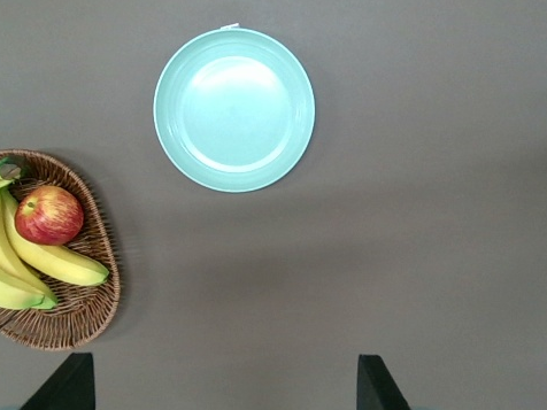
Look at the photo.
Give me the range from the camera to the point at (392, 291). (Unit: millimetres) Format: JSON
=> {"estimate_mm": 614}
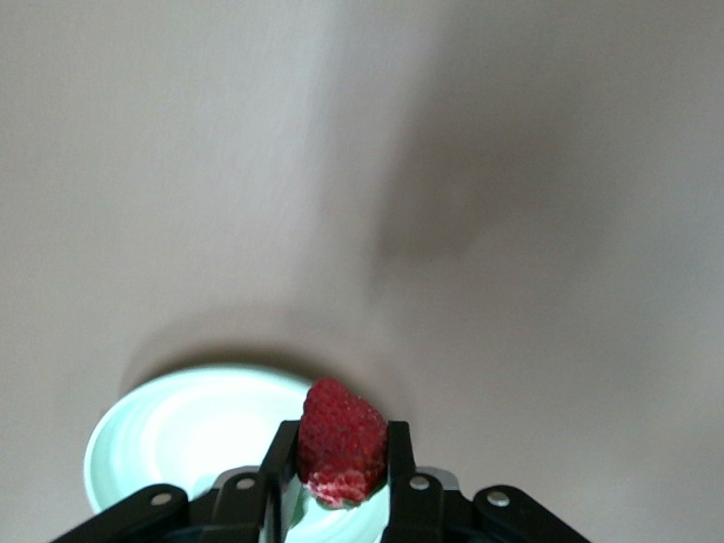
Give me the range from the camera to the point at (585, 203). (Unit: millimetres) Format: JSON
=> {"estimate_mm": 235}
